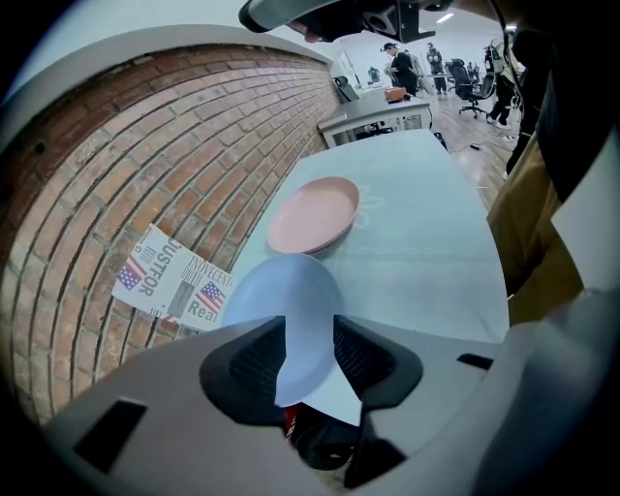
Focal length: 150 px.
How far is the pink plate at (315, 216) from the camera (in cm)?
40.0
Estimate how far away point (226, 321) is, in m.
0.297
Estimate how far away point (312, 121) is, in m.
1.016
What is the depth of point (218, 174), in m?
0.436
